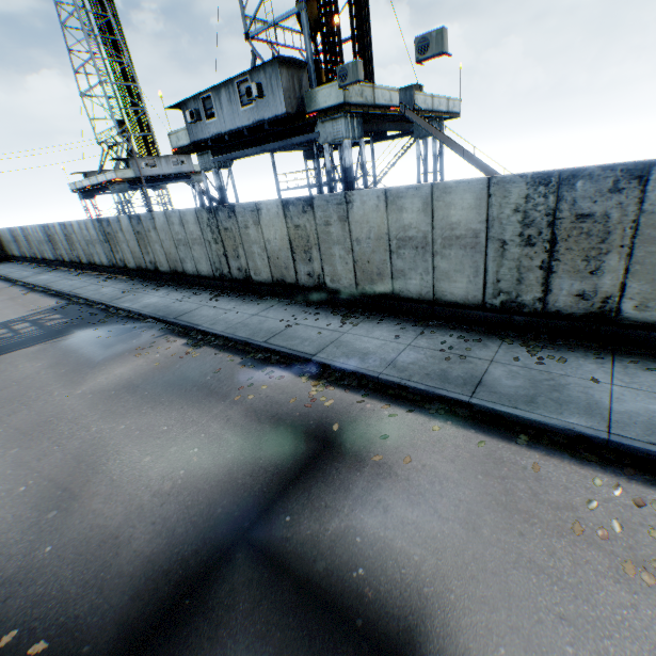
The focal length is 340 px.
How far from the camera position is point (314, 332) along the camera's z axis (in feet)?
31.3

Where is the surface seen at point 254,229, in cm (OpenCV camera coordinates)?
(-258, -346, 1200)

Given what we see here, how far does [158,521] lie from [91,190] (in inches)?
1919

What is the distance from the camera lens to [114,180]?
34306mm

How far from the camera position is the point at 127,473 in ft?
19.3

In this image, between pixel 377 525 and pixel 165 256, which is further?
pixel 165 256

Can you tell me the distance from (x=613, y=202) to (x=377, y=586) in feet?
23.5

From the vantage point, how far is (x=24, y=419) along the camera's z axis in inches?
312

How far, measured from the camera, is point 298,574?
400 cm

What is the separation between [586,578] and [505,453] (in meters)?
1.73

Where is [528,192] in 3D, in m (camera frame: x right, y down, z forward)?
(3.97, -2.68, 6.70)

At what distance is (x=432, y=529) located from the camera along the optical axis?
4.24 metres

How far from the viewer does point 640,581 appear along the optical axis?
3.45m

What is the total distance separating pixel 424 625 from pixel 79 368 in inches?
422

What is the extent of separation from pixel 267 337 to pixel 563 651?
806 cm

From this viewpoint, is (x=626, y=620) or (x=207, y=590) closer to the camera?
(x=626, y=620)

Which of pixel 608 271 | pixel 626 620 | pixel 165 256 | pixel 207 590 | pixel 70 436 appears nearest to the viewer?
pixel 626 620

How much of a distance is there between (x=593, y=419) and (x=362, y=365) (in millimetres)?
4116

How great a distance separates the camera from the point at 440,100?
1952cm

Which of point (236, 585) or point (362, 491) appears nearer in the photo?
point (236, 585)

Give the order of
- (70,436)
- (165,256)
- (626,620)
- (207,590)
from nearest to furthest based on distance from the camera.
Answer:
(626,620), (207,590), (70,436), (165,256)

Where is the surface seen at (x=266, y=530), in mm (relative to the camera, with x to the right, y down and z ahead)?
(-817, 2682, 4553)

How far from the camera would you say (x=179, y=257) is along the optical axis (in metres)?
15.9
